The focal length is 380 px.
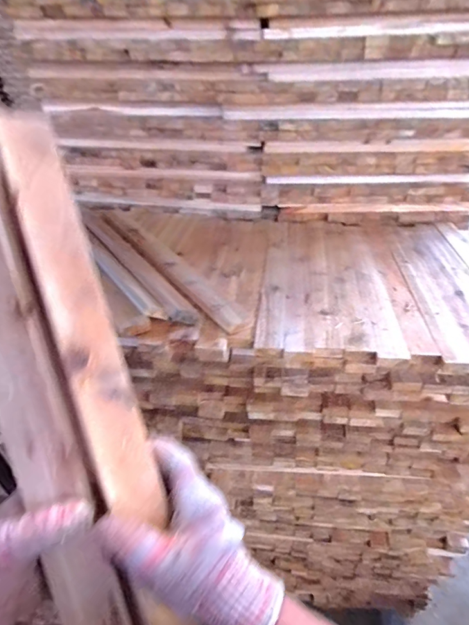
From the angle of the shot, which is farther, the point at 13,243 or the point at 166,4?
the point at 166,4

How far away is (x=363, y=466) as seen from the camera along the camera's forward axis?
0.693m

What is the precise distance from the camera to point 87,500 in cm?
28.8

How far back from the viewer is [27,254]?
0.315 meters

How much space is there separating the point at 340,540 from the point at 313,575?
0.877 ft

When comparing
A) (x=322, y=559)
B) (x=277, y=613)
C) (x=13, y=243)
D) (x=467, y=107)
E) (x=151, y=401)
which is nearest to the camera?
(x=277, y=613)

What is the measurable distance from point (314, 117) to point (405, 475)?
746 mm

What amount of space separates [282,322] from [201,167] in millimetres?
560

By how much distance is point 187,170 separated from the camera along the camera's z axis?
3.217 feet

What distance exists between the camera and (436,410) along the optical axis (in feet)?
1.947

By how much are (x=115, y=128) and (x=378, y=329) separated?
29.79 inches

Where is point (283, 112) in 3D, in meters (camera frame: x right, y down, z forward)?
(0.106, -0.418, 0.838)

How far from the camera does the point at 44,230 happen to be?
0.321 m

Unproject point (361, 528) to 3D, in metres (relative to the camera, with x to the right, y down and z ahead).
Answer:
(0.285, 0.485, 0.805)

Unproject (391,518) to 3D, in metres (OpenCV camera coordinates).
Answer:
(0.336, 0.440, 0.767)

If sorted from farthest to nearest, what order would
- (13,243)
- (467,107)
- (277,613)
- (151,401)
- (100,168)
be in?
(100,168)
(467,107)
(151,401)
(13,243)
(277,613)

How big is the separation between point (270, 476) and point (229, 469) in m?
0.085

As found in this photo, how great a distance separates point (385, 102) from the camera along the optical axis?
0.789m

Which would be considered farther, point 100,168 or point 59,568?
point 100,168

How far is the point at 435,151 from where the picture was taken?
32.74 inches

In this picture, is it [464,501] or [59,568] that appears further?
[464,501]

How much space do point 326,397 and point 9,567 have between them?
478 mm

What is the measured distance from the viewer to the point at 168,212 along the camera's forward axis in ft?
3.423
